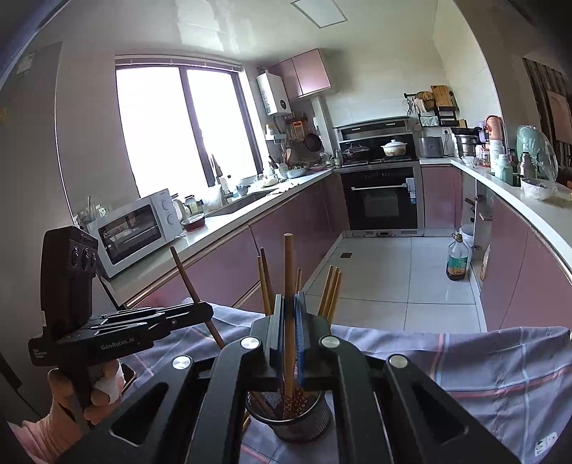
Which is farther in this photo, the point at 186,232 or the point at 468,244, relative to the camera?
the point at 468,244

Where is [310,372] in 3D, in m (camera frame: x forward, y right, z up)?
(0.068, 0.008, -0.044)

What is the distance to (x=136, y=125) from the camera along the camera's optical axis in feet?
3.585

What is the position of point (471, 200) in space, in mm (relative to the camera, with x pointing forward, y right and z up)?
(1268, 1468, 372)

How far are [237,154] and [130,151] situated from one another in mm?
1155

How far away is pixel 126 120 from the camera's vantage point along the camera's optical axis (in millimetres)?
1009

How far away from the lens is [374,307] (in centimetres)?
138.7

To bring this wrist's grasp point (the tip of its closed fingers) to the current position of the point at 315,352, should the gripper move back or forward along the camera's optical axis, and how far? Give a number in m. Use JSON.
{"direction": "back", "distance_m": 0.052}

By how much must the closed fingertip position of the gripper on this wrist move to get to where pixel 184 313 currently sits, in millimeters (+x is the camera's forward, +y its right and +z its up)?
(37, -88, -20)

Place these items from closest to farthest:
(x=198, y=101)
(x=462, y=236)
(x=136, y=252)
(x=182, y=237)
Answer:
1. (x=136, y=252)
2. (x=182, y=237)
3. (x=462, y=236)
4. (x=198, y=101)

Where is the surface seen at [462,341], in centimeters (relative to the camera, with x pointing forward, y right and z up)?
(23.3, 26.8, -14.4)

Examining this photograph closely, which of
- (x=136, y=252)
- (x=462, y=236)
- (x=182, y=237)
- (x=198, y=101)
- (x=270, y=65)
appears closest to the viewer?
(x=136, y=252)

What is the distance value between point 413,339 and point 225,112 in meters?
2.348

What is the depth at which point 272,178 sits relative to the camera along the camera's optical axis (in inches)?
79.35

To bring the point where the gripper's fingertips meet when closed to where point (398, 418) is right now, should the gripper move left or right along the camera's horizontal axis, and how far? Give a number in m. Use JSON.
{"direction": "right", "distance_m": 0.032}

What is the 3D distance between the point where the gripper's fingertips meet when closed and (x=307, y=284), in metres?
1.657

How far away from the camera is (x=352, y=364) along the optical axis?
0.211ft

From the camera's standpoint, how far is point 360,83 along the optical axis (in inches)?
78.31

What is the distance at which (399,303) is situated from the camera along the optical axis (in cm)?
132.9

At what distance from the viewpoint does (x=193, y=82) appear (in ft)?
4.806

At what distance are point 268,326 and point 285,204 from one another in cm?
140.9

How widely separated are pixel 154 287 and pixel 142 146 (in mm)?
1110

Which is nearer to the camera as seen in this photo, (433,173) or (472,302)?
(472,302)

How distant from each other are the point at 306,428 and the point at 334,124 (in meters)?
2.916

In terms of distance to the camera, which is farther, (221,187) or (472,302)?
(221,187)

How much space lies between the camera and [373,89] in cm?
195.9

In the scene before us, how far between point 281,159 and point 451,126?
2047 mm
